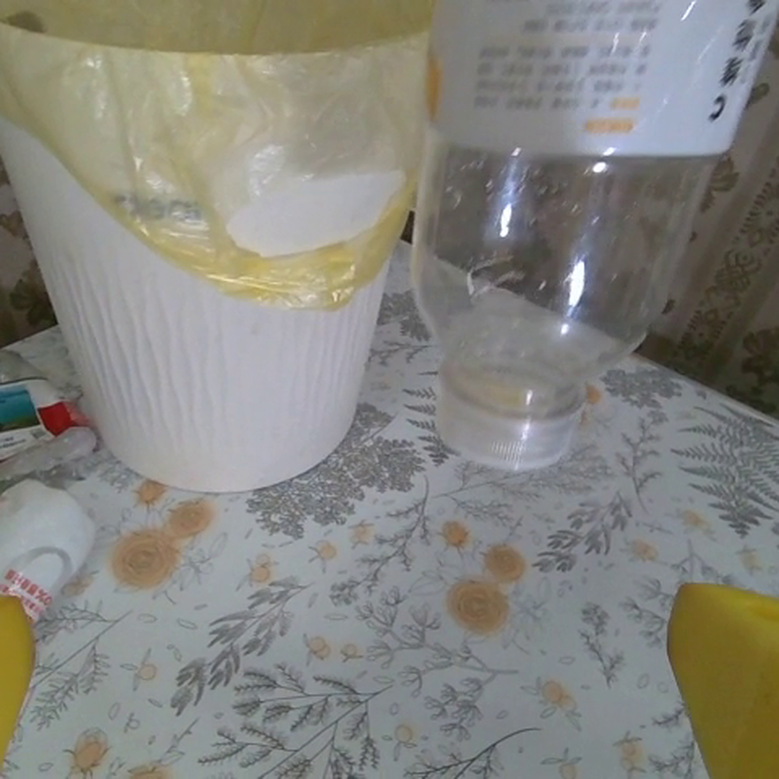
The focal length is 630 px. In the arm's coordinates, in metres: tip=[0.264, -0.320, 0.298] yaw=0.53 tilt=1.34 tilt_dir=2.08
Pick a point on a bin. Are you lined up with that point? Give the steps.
Bin: pixel (197, 356)
Going straight down, the gripper lands: below the picture
Gap right in the picture ~ -0.071 m
Gap up in the picture ~ 0.243 m
Picture right, in the arm's axes = (cos(yaw), sin(yaw)) = (cos(0.53), sin(0.53)) = (0.863, 0.506)
Picture up, in the arm's axes = (-sin(yaw), cos(yaw)) = (-0.506, 0.863)
Move = gap right * picture right + gap up * picture up = -0.071 * (0.863, 0.506) + 0.243 * (-0.506, 0.863) = (-0.184, 0.174) m
New position = tip + move = (0.264, -0.320) + (-0.184, 0.174) = (0.080, -0.146) m
Distance to move = sqrt((-0.184)**2 + 0.174**2) = 0.253 m
Lined up (within 0.02 m)? 0.253 >= 0.02, so no
